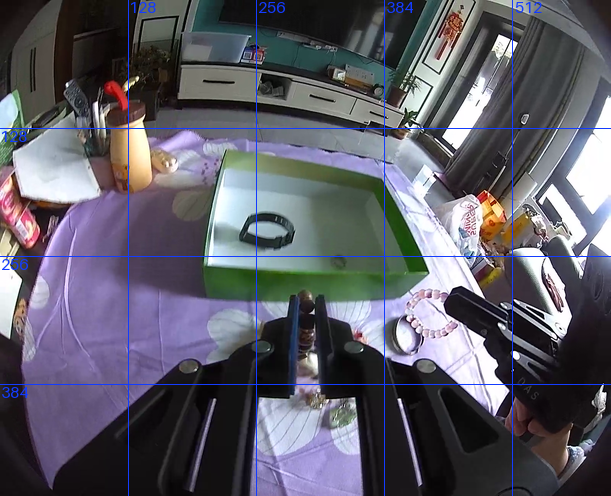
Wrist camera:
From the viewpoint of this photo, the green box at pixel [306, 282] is 0.243 metres away.
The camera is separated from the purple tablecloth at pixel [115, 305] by 0.197 metres.
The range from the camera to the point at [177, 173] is 0.361 metres.
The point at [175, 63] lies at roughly 1.134 metres from the camera.
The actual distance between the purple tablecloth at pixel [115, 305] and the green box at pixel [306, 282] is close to 0.227 metres.
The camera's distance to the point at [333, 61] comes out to 1.653 metres.
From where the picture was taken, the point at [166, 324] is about 0.212 metres away.
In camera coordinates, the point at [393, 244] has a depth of 0.363 metres.
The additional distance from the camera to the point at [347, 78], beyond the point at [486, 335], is 1.653 metres.
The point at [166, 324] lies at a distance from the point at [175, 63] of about 1.849 metres.
